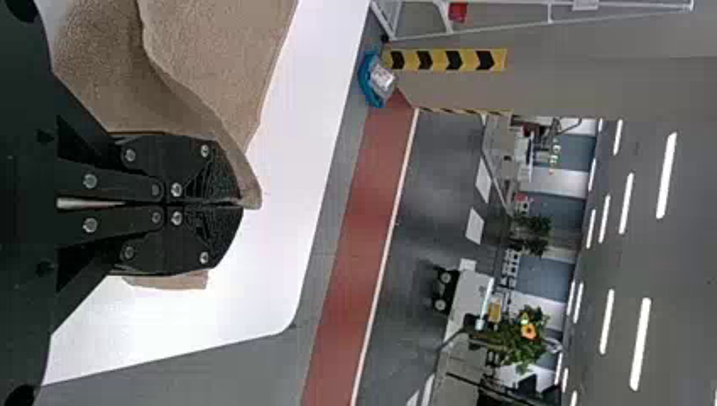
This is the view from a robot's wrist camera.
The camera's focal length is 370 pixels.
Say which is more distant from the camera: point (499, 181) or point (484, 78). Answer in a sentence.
Comparing point (484, 78) and point (499, 181), the more distant object is point (499, 181).
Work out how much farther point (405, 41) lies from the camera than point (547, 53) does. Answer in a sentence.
Relative to point (547, 53), point (405, 41) is further back by 1.2 feet.
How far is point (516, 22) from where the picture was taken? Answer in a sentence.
The estimated depth of point (516, 22) from the camera is 6.9 feet.
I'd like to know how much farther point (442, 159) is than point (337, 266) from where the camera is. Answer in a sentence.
From the camera, point (442, 159) is more distant than point (337, 266) by 6.3 feet.
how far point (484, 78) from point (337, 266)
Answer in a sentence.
The straight-line distance between point (484, 78) and point (337, 266) is 5.1 feet.
